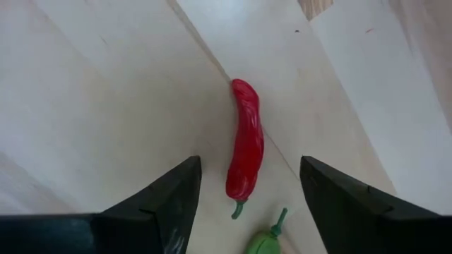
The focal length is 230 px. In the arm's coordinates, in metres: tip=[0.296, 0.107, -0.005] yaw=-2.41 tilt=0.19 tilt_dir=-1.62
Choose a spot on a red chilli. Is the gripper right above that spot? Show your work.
Red chilli: at (248, 147)
Where the gripper would land: (251, 167)
Error right in the image ~ -0.004 m
Error up in the image ~ 0.013 m
Image right, in the arm's axes = (cos(yaw), sin(yaw)) = (cos(-2.41), sin(-2.41)) = (-0.744, -0.668)
Image up, in the arm's axes = (-sin(yaw), cos(yaw)) = (0.668, -0.744)
Move = error right * image right + error up * image up = -0.004 * (-0.744, -0.668) + 0.013 * (0.668, -0.744) = (0.012, -0.007) m
Goal = tip + move = (0.296, 0.107) + (0.012, -0.007) = (0.308, 0.100) m
Distance to move = sqrt(0.012**2 + (-0.007)**2) = 0.014 m
Lined up (within 0.02 m)? 0.014 < 0.02, so yes
